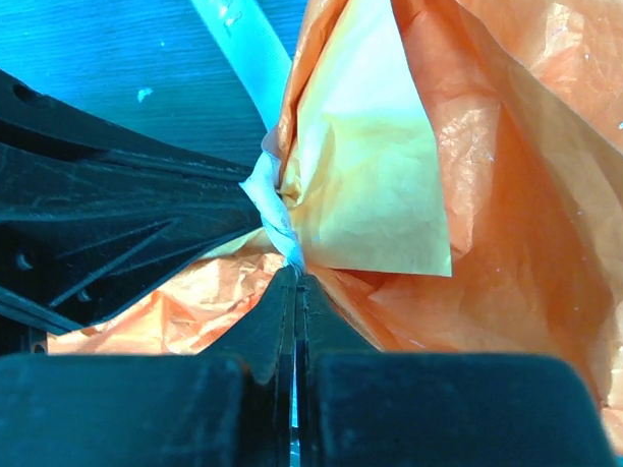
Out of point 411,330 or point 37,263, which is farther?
point 411,330

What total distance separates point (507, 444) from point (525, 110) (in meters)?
0.167

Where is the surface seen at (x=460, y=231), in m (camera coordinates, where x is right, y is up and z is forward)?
(0.060, 0.001, 0.178)

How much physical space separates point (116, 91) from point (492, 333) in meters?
0.217

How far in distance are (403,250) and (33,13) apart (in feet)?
0.773

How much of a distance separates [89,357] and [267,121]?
184mm

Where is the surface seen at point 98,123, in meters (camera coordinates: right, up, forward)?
(-0.061, 0.032, 0.124)

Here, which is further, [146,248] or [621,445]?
[621,445]

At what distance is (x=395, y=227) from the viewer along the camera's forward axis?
138 millimetres

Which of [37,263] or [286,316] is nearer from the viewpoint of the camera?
[286,316]

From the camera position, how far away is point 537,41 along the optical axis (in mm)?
167

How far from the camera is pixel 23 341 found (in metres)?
0.133

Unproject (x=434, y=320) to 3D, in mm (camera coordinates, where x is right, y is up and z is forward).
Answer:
(49, -35, 177)

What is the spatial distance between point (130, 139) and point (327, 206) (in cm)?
6.3

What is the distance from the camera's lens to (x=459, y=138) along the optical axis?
174 millimetres

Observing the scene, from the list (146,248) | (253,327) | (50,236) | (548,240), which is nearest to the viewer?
(253,327)

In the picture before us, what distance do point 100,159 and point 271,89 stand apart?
0.335 ft

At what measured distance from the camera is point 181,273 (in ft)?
0.633

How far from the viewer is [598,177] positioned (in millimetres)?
166

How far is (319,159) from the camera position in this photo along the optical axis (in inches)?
5.64

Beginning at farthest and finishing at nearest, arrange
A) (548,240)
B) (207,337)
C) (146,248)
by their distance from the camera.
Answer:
(207,337)
(548,240)
(146,248)

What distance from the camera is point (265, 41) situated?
19.6 cm

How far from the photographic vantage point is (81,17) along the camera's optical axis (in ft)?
0.733
